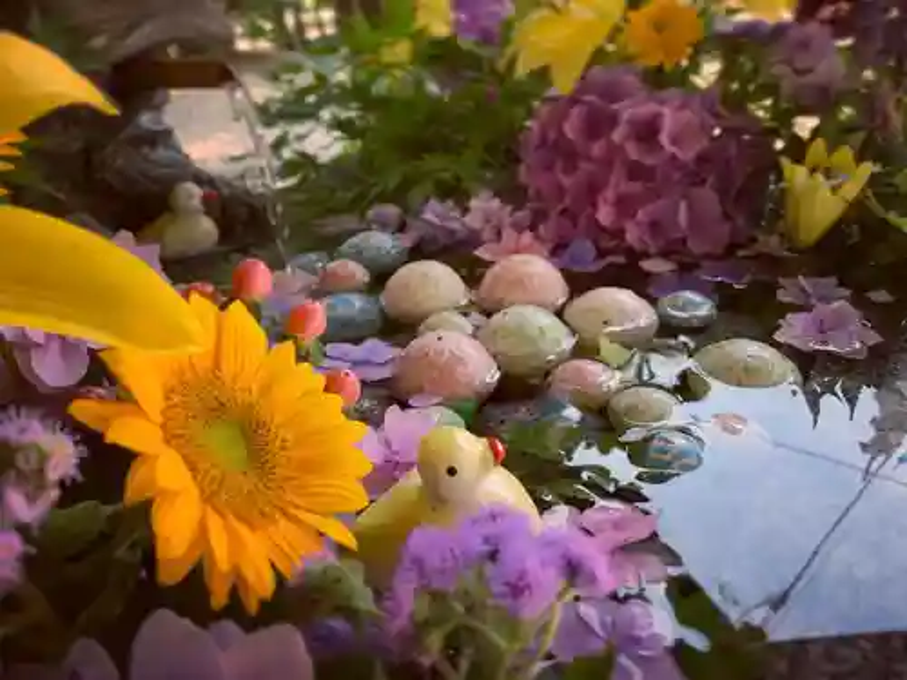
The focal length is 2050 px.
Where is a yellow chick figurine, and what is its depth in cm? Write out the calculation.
Location: (438, 495)
Edge pixels: (358, 553), (503, 452)
Apparent span = √((503 − 358)² + (553 − 452)²) = 177 px
Real span ≈ 7.5 cm
Depth = focal length × real span ÷ apparent span = 2050 × 7.5 ÷ 177 = 86.9 cm
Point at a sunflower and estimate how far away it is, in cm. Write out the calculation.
Location: (233, 456)
Edge pixels: (171, 354), (298, 564)
Apparent span = √((298 − 171)² + (564 − 354)²) = 245 px
Real span ≈ 9.1 cm
Depth = focal length × real span ÷ apparent span = 2050 × 9.1 ÷ 245 = 76.1 cm
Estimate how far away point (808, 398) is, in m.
1.118
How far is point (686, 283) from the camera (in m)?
1.271
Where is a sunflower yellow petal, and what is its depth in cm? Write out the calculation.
Location: (240, 343)
Edge pixels: (238, 303), (243, 381)
Apparent span = √((243 − 238)² + (381 − 303)²) = 78 px
Real span ≈ 2.9 cm
Depth = focal length × real span ÷ apparent span = 2050 × 2.9 ÷ 78 = 76.2 cm
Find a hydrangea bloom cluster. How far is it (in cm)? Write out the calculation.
Location: (644, 167)
Edge pixels: (521, 151), (766, 185)
Apparent span = √((766 − 521)² + (185 − 151)²) = 247 px
Real span ≈ 15.8 cm
Depth = focal length × real span ÷ apparent span = 2050 × 15.8 ÷ 247 = 131.1 cm
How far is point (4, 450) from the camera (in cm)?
76.2
